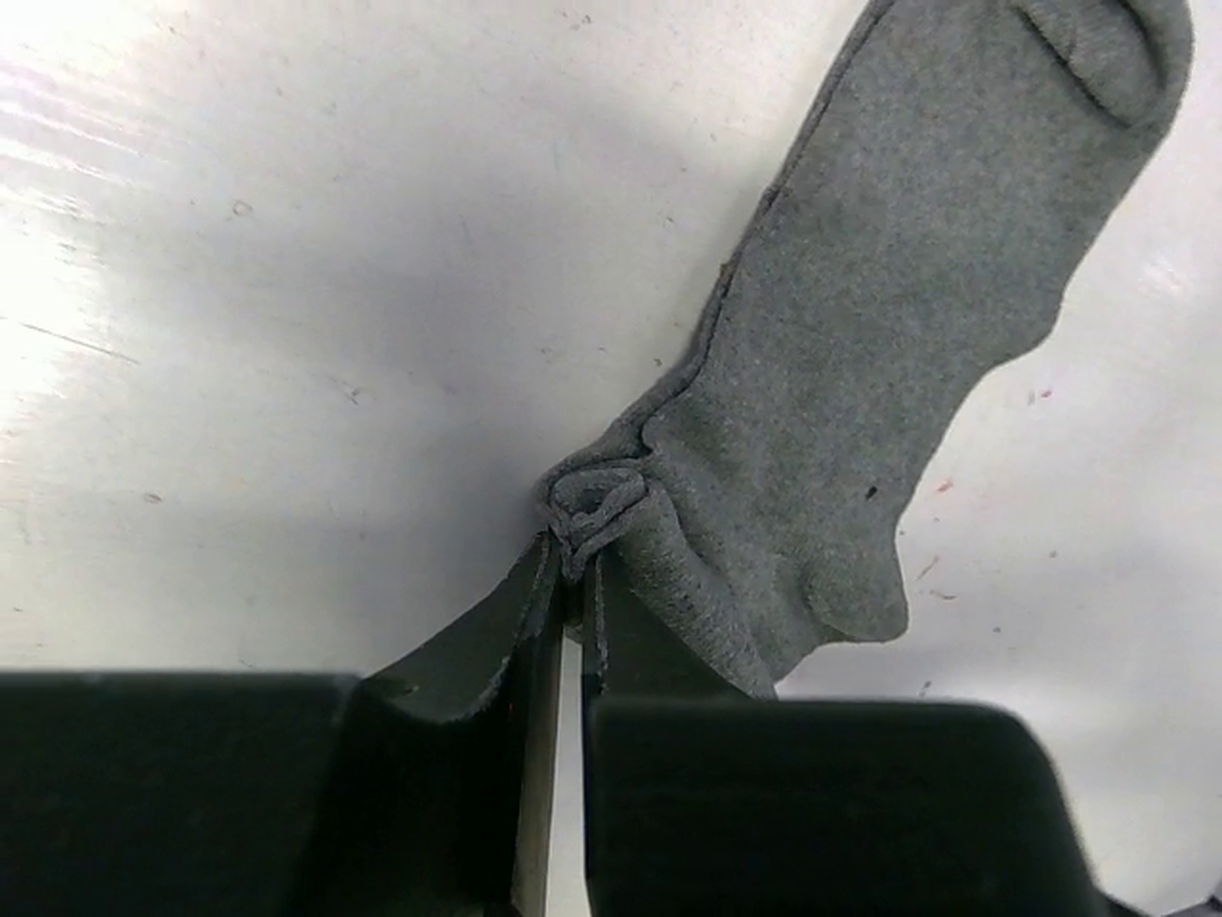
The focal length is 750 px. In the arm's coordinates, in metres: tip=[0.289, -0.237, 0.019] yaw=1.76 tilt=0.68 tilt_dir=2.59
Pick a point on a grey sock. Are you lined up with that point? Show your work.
Grey sock: pixel (978, 132)
Spot straight below the gripper: (555, 529)
Offset right in the picture ≈ 0.092 m
Offset up in the picture ≈ 0.078 m
Picture right, in the arm's axes = (cos(yaw), sin(yaw)) = (cos(1.76), sin(1.76)) = (-0.188, 0.982)
Picture up, in the arm's axes = (-sin(yaw), cos(yaw)) = (-0.982, -0.188)
Move = offset right × picture right + offset up × picture up = 0.092 × (-0.188, 0.982) + 0.078 × (-0.982, -0.188) = (-0.094, 0.076) m
New position = tip + move = (0.289, -0.237) + (-0.094, 0.076) = (0.195, -0.161) m
Distance to move = √((-0.094)² + 0.076²) = 0.121 m
Lined up (within 0.02 m)? 0.121 ≥ 0.02, so no
